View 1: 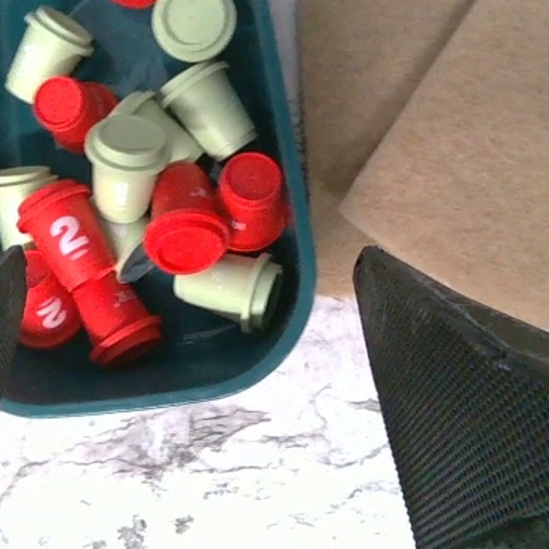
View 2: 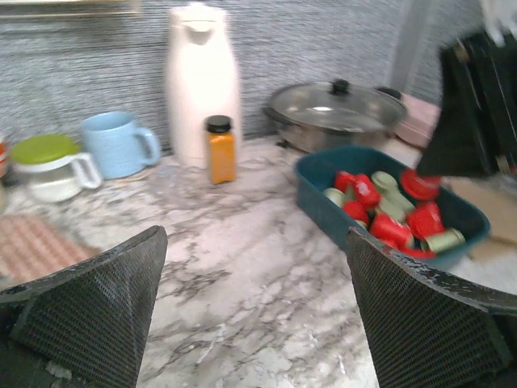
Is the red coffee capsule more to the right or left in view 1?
left
